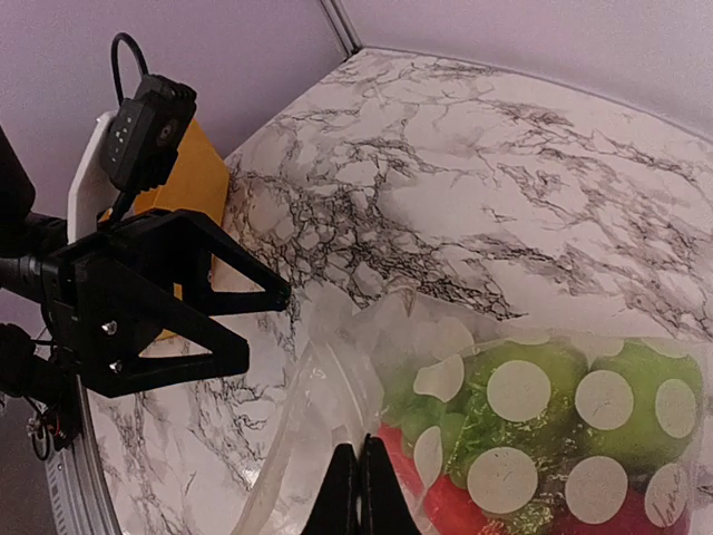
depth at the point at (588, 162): 12.1 inches
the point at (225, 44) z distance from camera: 22.1 inches
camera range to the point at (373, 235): 14.4 inches
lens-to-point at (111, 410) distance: 15.1 inches
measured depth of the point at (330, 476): 3.0 inches
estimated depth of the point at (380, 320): 12.2 inches
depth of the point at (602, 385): 7.2 inches
